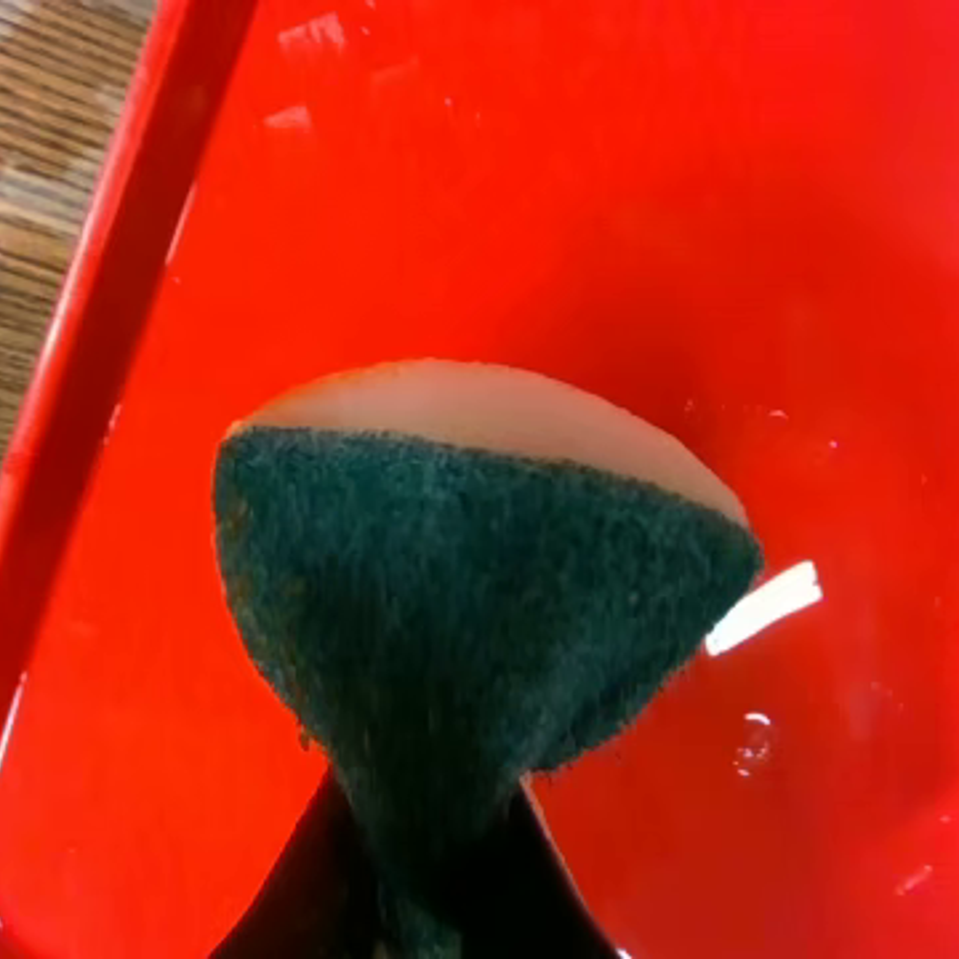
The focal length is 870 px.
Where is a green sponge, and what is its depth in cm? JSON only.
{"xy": [480, 590], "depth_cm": 6.9}
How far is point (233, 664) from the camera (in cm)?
17.5
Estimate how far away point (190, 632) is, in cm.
17.1
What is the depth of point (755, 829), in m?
0.215
